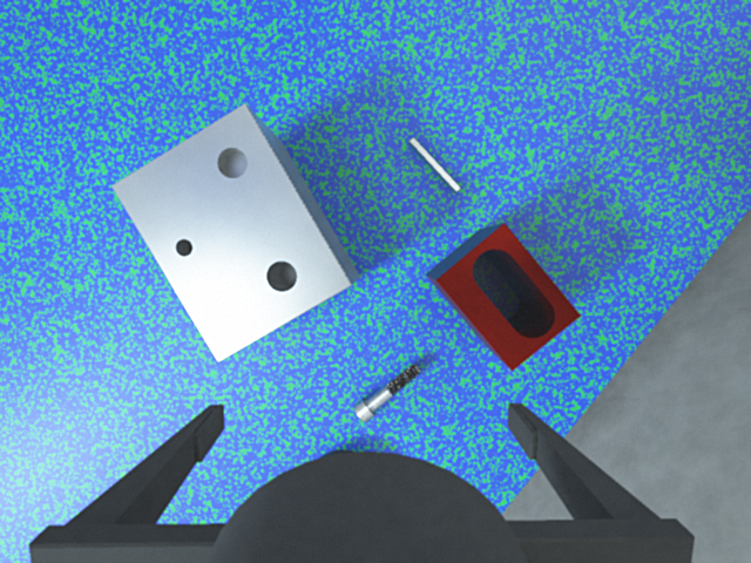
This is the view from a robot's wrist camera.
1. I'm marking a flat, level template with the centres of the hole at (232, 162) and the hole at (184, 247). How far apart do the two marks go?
53 mm.
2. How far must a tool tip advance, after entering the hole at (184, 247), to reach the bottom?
16 mm.
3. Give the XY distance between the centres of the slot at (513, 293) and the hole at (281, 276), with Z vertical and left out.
129 mm.
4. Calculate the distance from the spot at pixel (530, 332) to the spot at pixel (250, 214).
177 mm.
